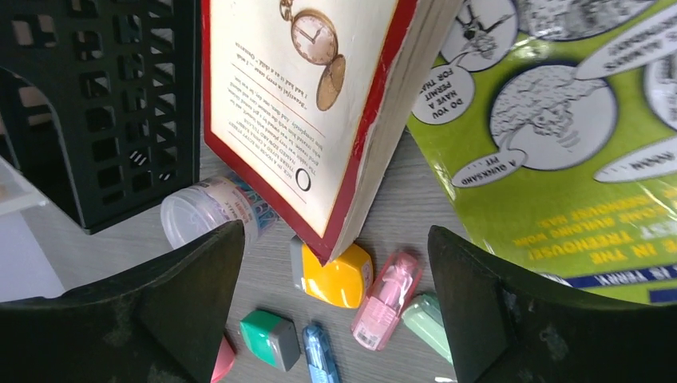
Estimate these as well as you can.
If you swept your gaze across the photo from one side edge to the other, which edge, left or right, should you start from to reach the green book near 575,144 as late as possible?
=> left
If this photo were mirrored left-to-right, would the yellow eraser near 339,275 then appear to the left of the green book near 575,144?
=> no
In a Cartesian frame with y pointing up over the image, would subtracting the y of the yellow eraser near 339,275 from the y of the green book near 575,144 give a positive or negative number?
=> positive
